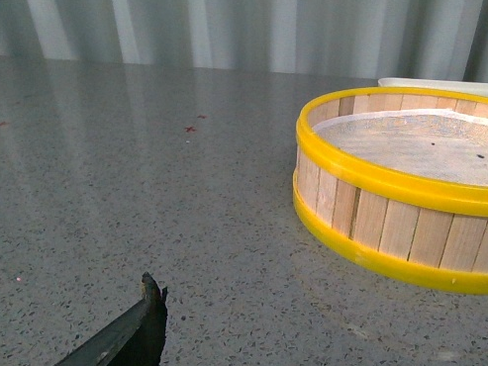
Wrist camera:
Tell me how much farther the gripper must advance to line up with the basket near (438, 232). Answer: 103 millimeters
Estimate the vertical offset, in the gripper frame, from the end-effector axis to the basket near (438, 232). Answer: 40 millimeters down
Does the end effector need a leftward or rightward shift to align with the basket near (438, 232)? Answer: right
